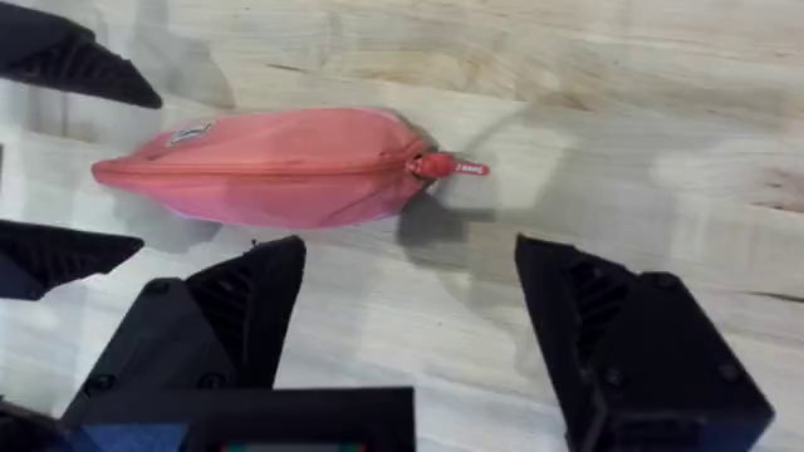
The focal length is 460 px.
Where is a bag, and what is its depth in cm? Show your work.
Location: (322, 167)
Endpoints: (99, 181), (455, 159)
Size in pixels = √((455 − 99)² + (181 − 159)²) = 357 px
Physical size ≈ 24.0 cm
Distance = focal length × physical size ÷ size in pixels = 460 × 24.0 ÷ 357 = 30.9 cm
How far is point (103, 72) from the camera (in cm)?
28.8
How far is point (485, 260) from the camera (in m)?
0.355
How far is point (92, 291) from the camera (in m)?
0.443
